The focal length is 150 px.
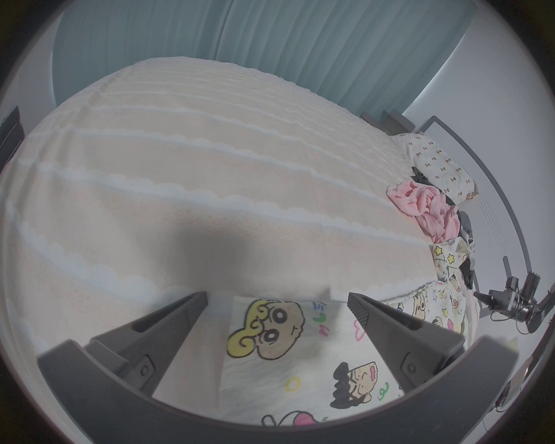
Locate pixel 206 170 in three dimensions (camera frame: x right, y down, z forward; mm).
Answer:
(-66, -48, 129)

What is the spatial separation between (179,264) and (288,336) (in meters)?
0.081

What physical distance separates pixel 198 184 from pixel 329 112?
0.610 meters

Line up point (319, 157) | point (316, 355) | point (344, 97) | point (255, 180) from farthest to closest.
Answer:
point (344, 97) → point (319, 157) → point (255, 180) → point (316, 355)

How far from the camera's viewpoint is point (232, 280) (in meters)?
0.091

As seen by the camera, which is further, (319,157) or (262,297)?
(319,157)

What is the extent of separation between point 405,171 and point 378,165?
1.124 feet

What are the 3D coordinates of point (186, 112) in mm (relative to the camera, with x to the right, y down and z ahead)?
(-133, -161, 170)

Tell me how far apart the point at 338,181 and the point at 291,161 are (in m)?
0.077

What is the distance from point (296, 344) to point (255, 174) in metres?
0.148

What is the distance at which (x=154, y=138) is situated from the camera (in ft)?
0.412

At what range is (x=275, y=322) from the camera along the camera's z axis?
76 millimetres

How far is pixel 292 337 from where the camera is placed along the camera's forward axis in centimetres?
7.6

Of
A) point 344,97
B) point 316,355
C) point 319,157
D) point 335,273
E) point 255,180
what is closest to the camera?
point 316,355

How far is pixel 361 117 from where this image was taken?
3.702 feet

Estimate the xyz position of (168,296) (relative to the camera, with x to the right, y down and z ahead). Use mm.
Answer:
(-64, 44, 71)

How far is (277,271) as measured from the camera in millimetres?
105

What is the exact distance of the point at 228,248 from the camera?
10.1 cm

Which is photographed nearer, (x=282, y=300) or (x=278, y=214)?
(x=282, y=300)

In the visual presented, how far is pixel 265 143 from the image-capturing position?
0.188 metres

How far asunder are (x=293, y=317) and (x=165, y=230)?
0.336ft

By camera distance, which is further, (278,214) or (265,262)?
(278,214)

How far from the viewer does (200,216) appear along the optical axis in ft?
0.345
